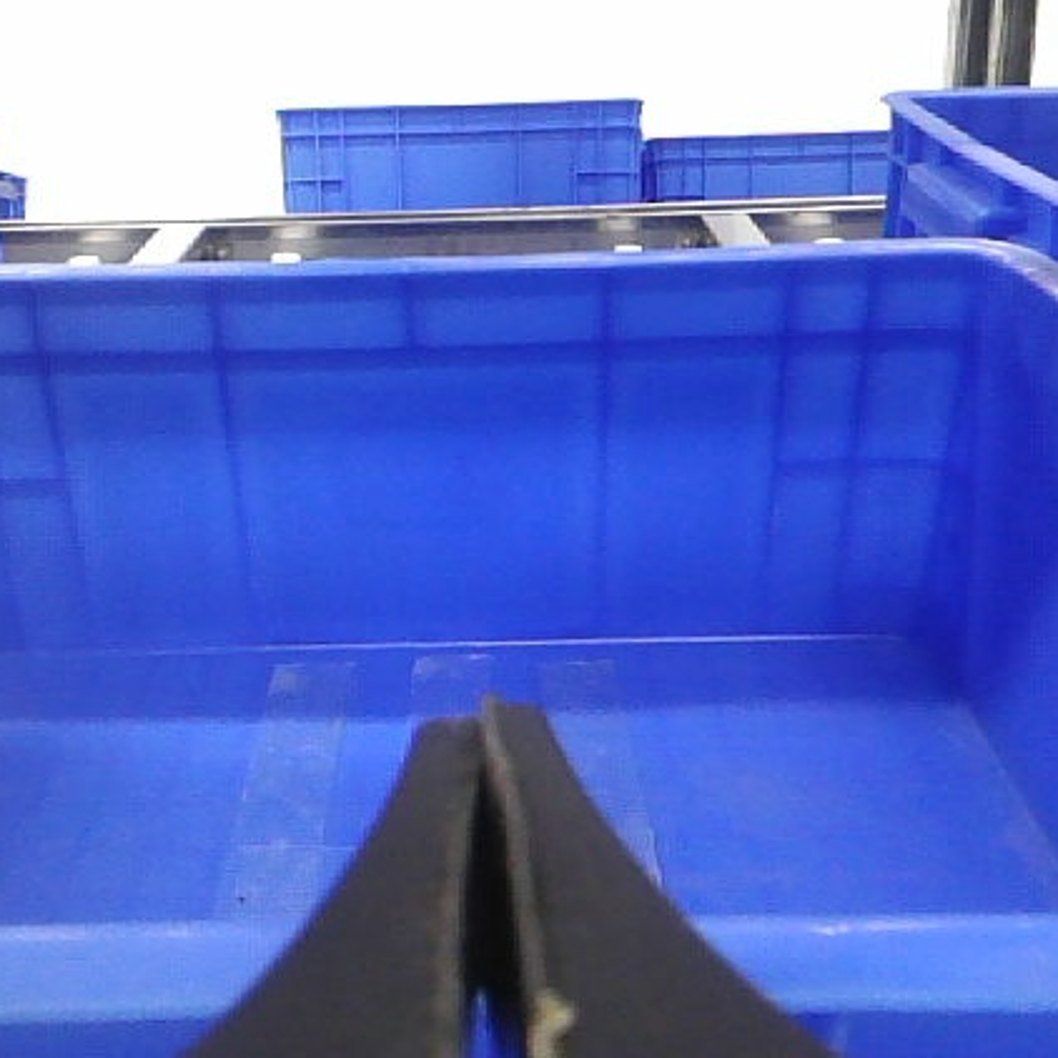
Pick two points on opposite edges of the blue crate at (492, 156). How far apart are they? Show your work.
Real span ≈ 37.8 cm
Opposite edges: (285, 162), (641, 151)
Span in the image = sqrt((641 - 285)^2 + (162 - 151)^2) = 356 px
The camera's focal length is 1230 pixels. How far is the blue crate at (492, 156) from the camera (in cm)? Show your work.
Depth = focal length * real span / span in the image = 1230 * 37.8 / 356 = 130.6 cm
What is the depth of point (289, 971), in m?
0.07
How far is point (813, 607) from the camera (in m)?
0.47
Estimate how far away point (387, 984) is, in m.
0.07
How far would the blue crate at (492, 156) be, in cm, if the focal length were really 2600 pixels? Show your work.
Depth = focal length * real span / span in the image = 2600 * 37.8 / 356 = 276.1 cm
